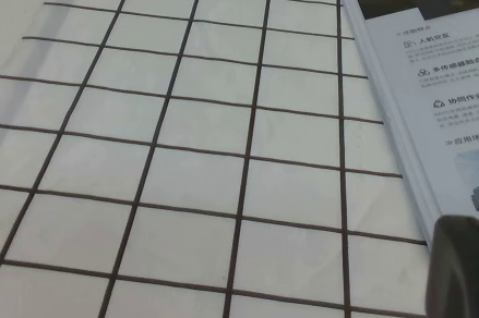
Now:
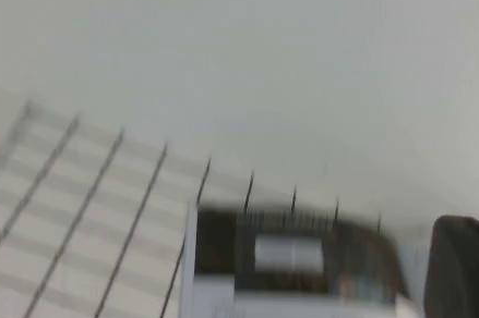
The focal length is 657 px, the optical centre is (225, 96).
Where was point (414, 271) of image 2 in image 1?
out of view
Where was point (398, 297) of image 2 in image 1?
out of view
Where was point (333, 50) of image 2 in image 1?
out of view
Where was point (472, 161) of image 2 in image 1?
out of view
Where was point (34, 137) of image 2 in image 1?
out of view
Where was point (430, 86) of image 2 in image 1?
out of view
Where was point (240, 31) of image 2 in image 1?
out of view
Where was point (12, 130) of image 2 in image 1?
out of view
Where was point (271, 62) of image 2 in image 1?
out of view
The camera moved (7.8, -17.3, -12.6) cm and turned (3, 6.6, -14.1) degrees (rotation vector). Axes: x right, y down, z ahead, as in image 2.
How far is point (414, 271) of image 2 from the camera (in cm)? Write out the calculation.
Match in image 1: out of view, so can't triangulate
Depth by eye ≈ 65.3 cm
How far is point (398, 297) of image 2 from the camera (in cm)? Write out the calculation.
Match in image 1: out of view, so can't triangulate
Depth by eye ≈ 61.9 cm
